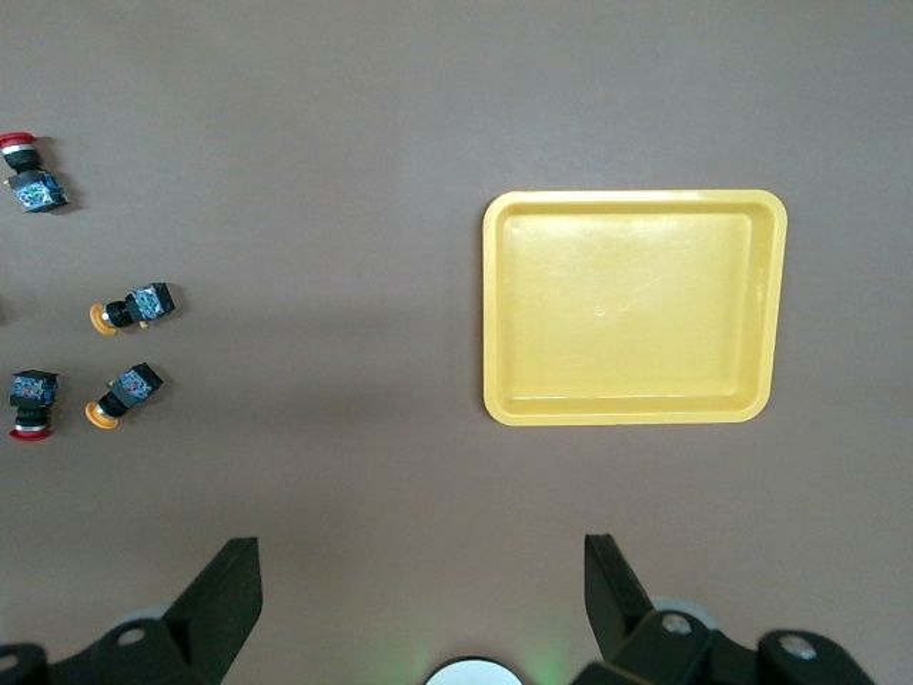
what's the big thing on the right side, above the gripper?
a yellow rectangular tray

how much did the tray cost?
can't tell from the photo

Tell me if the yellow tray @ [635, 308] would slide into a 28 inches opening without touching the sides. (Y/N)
Y

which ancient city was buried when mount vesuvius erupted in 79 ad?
pompeii was buried by the eruption, along with nearby towns like herculaneum.

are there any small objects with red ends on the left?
yes, there are

